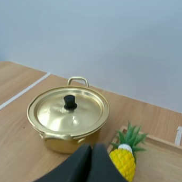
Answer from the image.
For pixel column 4, row 175 versus pixel column 20, row 40, closer to the camera is pixel column 4, row 175.
Ranking pixel column 130, row 173 and pixel column 127, row 53 by depth, the farther comes out as pixel column 127, row 53.
In camera coordinates, pixel column 65, row 93 has a depth of 50.1 centimetres.
The depth of pixel column 84, row 94 is 49.5 centimetres.
The estimated distance from pixel column 130, row 173 to pixel column 65, row 93 is 24.7 centimetres.
